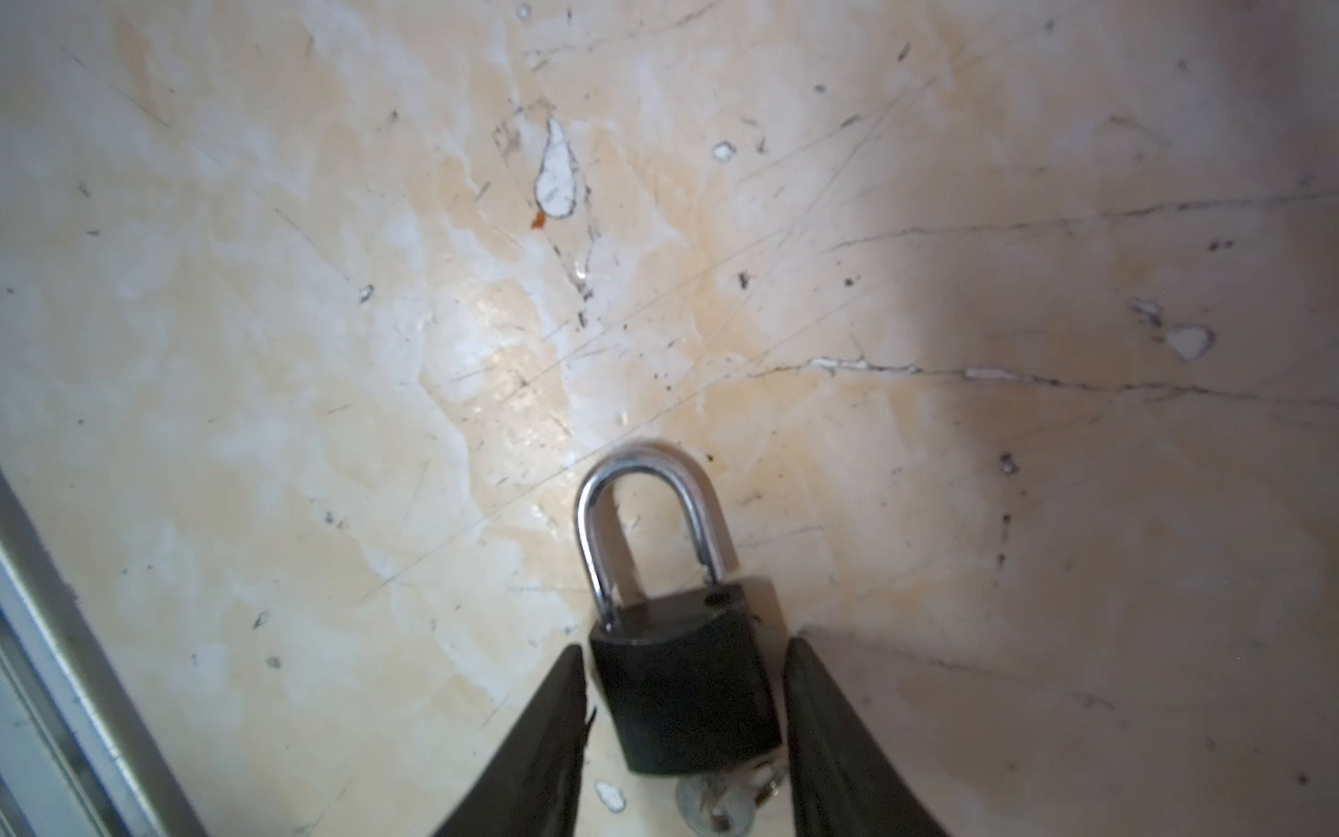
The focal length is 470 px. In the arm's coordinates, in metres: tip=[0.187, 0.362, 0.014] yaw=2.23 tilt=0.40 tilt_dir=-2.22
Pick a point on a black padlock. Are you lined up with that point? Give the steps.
Black padlock: at (681, 696)
Spot straight below the gripper: (673, 677)
Error right in the picture ≈ 0.002 m
Error up in the picture ≈ -0.001 m
Picture right, in the arm's axes = (cos(yaw), sin(yaw)) = (cos(2.23), sin(2.23)) = (-0.612, 0.790)
Picture up, in the arm's axes = (-sin(yaw), cos(yaw)) = (-0.790, -0.612)
Move = error right × picture right + error up × picture up = 0.002 × (-0.612, 0.790) + (-0.001) × (-0.790, -0.612) = (0.000, 0.002) m
New position = tip + move = (0.187, 0.362) + (0.000, 0.002) = (0.187, 0.364) m
Distance to move = √(0.000² + 0.002²) = 0.002 m
Lined up (within 0.02 m)? 0.002 < 0.02, so yes
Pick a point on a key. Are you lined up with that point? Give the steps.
Key: at (724, 797)
Spot straight below the gripper: (673, 677)
Error right in the picture ≈ 0.011 m
Error up in the picture ≈ -0.027 m
Picture right, in the arm's axes = (cos(yaw), sin(yaw)) = (cos(2.23), sin(2.23)) = (-0.612, 0.790)
Picture up, in the arm's axes = (-sin(yaw), cos(yaw)) = (-0.790, -0.612)
Move = error right × picture right + error up × picture up = 0.011 × (-0.612, 0.790) + (-0.027) × (-0.790, -0.612) = (0.015, 0.025) m
New position = tip + move = (0.187, 0.362) + (0.015, 0.025) = (0.202, 0.387) m
Distance to move = √(0.015² + 0.025²) = 0.029 m
Lined up (within 0.02 m)? 0.029 ≥ 0.02, so no
